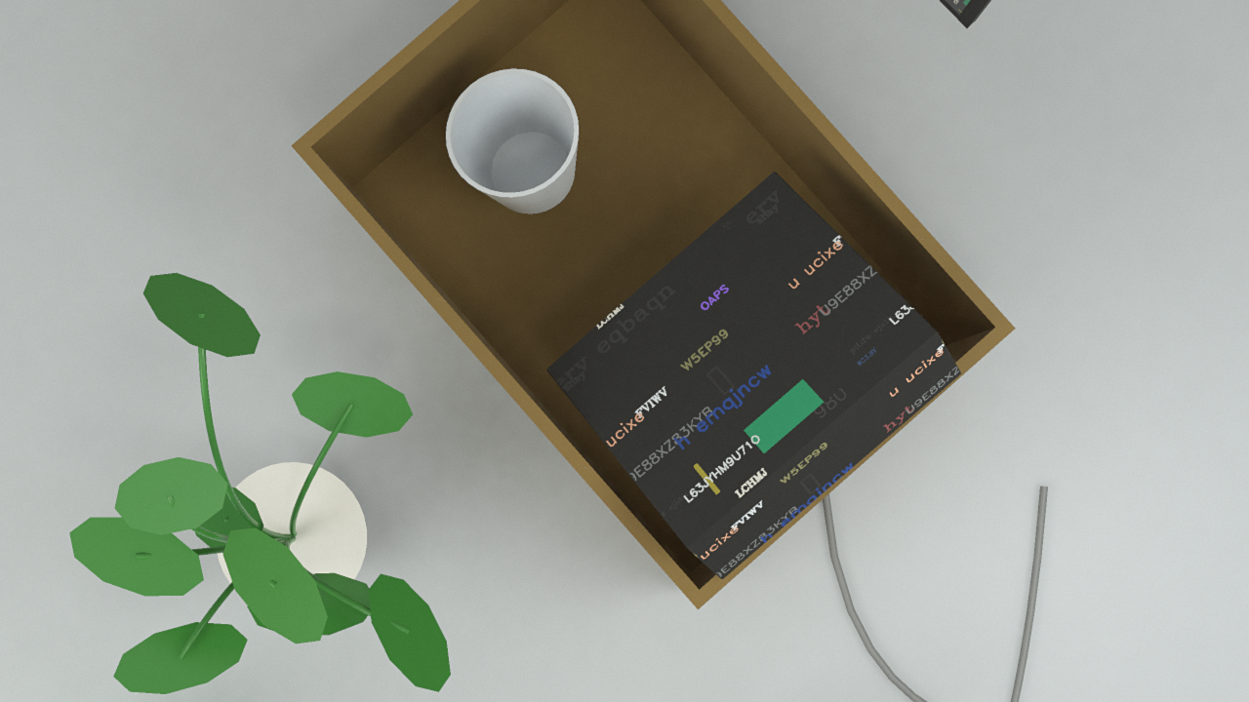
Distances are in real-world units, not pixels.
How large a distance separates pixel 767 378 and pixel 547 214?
27.0 cm

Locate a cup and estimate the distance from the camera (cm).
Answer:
[515,139], 124.6 cm

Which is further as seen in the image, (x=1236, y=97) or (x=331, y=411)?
(x=1236, y=97)

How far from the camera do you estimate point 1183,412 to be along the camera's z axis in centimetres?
127.4

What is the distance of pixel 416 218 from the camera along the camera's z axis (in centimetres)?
128.3

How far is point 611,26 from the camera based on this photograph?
1.291 m

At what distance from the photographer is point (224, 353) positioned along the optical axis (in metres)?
0.926

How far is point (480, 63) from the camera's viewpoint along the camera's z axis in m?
1.258

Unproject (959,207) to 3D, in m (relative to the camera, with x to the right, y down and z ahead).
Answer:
(0.238, -0.102, 1.284)

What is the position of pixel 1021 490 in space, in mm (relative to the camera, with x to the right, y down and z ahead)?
(279, 99, 1272)

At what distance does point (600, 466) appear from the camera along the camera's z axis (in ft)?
4.172

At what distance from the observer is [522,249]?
1.281m

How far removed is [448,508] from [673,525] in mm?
260

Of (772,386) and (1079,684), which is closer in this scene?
(772,386)

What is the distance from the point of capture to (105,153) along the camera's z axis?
4.233ft

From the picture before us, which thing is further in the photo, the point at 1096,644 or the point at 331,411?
the point at 1096,644

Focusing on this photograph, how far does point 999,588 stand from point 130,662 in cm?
59.2

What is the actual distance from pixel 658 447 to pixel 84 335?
0.452 meters
